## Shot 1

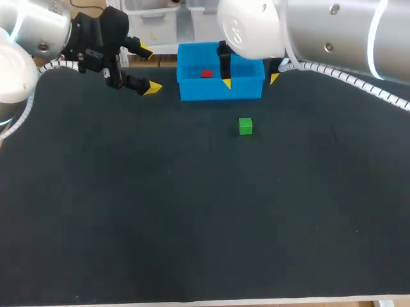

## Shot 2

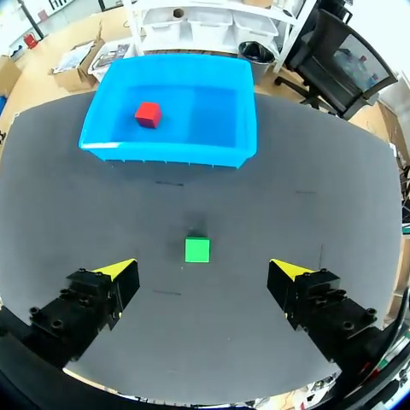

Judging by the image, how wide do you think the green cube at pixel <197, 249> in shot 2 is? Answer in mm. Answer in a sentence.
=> I'd put it at 30 millimeters.
